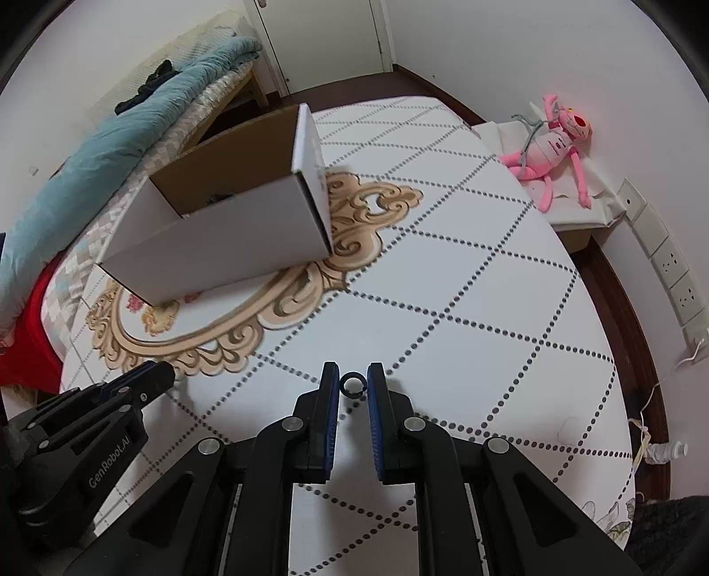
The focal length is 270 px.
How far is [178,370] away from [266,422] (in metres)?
0.08

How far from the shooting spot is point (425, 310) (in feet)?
0.50

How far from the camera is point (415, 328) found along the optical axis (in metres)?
0.15

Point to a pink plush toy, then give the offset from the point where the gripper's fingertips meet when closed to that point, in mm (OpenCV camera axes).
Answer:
(553, 142), offset (486, -422, 313)

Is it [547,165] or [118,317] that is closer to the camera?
[118,317]

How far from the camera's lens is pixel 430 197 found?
0.636ft

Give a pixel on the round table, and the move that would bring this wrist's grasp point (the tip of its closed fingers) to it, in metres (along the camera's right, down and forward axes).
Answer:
[488, 310], offset (0.077, -0.031, 0.014)

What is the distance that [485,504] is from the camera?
0.159ft

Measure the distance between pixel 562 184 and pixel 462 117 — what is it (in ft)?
2.65

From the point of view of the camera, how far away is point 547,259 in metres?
0.15

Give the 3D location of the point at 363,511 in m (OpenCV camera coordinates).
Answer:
(0.005, 0.103, 0.105)

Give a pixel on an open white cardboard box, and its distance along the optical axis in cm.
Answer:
(222, 248), 15.8 cm

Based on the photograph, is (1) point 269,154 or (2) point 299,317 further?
(1) point 269,154

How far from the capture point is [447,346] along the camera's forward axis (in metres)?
0.14

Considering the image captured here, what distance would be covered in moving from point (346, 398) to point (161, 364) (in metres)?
0.12

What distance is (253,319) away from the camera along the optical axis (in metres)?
0.17

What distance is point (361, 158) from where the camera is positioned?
236 mm

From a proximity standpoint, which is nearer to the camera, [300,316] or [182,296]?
[300,316]

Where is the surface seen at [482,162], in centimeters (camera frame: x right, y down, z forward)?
(11.9, -12.7, 20.6)

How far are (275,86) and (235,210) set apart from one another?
223.9 cm

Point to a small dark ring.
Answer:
[352, 384]
